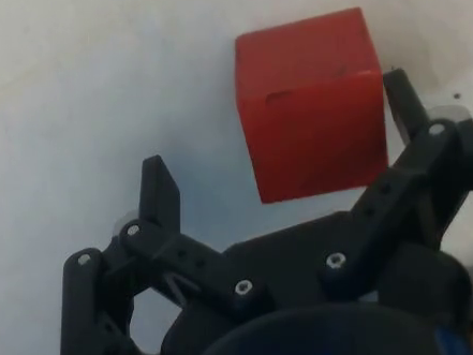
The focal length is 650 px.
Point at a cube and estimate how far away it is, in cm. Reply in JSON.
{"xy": [313, 105], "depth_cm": 21.7}
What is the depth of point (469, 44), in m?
0.255
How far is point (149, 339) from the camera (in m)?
0.388
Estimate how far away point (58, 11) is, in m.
0.255
